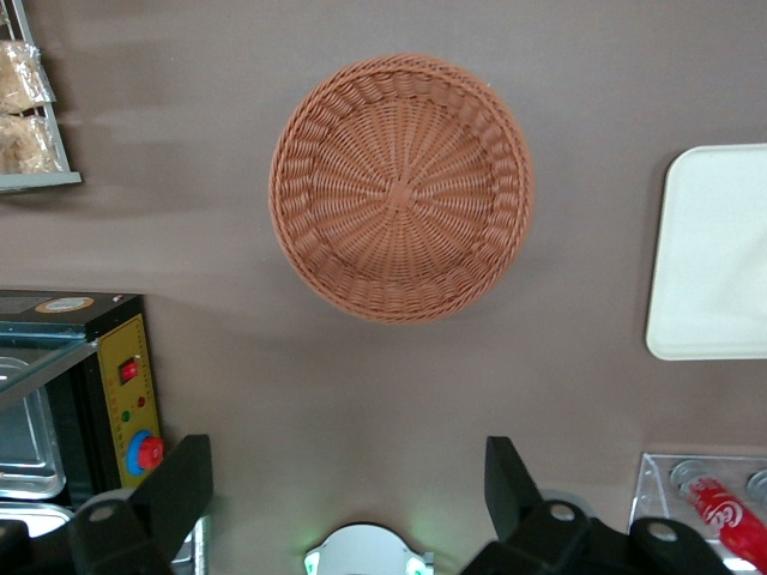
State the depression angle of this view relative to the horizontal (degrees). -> 73
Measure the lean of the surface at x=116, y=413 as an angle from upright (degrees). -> 0
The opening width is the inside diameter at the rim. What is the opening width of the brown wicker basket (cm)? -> 27.4
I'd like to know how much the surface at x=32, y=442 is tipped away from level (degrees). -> 6
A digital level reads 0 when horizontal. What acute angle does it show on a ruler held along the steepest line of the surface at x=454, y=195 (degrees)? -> 2
